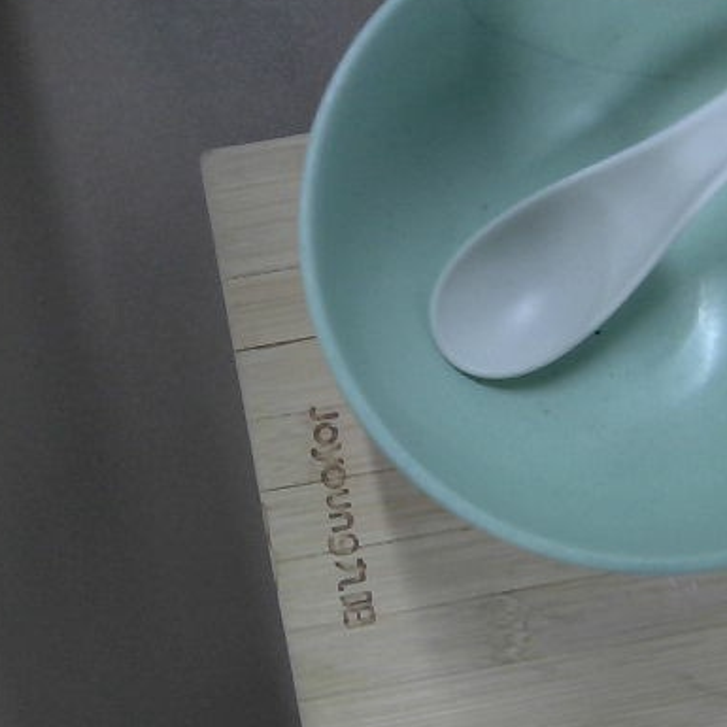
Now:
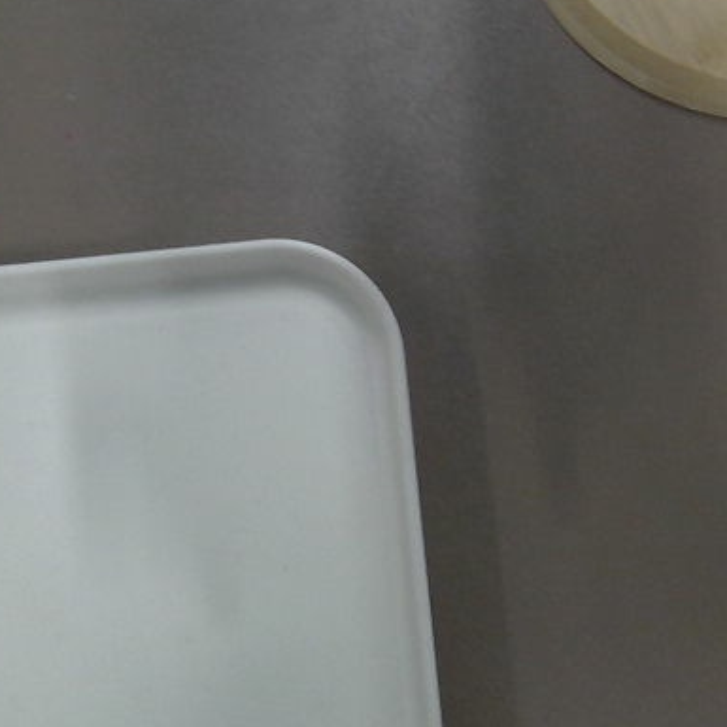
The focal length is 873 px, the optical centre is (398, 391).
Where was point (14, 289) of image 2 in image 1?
out of view
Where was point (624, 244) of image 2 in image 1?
out of view
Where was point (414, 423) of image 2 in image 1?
out of view
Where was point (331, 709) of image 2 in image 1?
out of view
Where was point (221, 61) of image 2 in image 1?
out of view
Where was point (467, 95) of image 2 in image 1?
out of view
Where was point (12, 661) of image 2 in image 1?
out of view
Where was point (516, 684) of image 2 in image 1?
out of view
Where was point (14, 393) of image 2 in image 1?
out of view
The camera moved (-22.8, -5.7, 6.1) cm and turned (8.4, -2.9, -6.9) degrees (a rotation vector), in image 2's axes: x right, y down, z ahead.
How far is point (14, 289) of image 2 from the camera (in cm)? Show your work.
Same point in image 1: out of view, so can't triangulate
Depth ≈ 24.8 cm
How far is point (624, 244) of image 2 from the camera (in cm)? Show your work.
Same point in image 1: out of view, so can't triangulate
Depth ≈ 24.7 cm
